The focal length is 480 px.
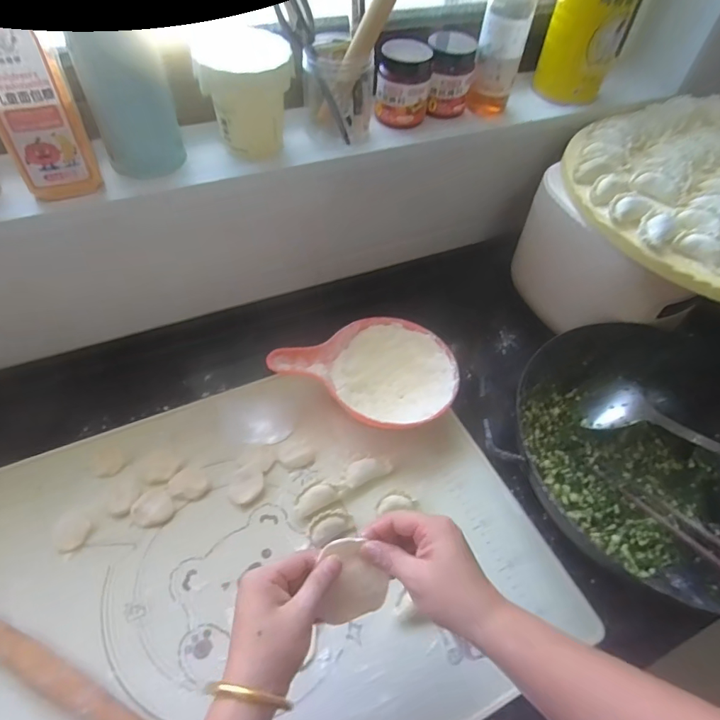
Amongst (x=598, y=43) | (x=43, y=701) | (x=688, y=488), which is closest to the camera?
(x=43, y=701)

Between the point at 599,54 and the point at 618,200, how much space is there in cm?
25.7

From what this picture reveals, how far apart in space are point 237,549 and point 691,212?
0.648m

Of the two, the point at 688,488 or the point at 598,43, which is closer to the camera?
the point at 688,488

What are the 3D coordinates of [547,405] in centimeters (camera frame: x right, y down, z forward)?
(23.9, 5.8, 61.3)

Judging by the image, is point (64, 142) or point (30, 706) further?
point (64, 142)

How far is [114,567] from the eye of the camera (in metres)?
0.503

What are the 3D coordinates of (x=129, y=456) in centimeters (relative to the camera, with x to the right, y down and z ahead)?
(-27.7, 11.5, 57.7)

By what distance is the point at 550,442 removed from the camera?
0.594 meters

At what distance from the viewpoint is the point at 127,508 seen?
544 millimetres

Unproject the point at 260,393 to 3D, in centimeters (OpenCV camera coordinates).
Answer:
(-12.9, 4.4, 62.3)

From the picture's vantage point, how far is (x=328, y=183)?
0.717 meters

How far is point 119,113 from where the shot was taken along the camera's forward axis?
1.724 feet

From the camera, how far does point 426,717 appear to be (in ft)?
1.467

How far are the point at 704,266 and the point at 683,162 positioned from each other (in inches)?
7.25

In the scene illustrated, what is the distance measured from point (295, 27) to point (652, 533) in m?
0.687

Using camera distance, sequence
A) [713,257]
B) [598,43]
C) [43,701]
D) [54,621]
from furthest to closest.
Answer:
[598,43], [713,257], [54,621], [43,701]

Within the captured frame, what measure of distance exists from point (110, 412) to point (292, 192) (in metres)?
0.400

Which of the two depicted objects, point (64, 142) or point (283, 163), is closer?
point (64, 142)

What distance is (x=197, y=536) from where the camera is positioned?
528 mm

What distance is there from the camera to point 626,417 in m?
0.571

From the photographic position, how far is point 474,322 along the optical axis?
0.759 metres

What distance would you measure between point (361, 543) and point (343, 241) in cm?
51.3
